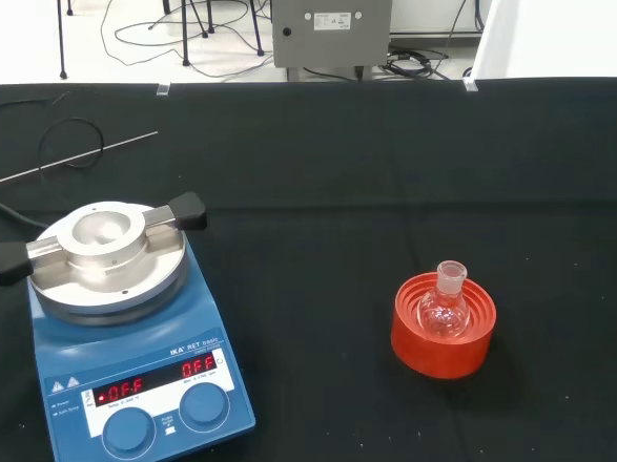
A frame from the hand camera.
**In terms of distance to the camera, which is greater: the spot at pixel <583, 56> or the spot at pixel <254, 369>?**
The spot at pixel <583, 56>.

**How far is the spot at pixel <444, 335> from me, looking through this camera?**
60.8 centimeters.

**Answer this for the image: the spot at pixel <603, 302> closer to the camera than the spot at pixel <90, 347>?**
No.

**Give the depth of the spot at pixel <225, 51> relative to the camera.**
275.7 centimeters.

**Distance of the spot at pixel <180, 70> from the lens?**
260.8 centimeters.

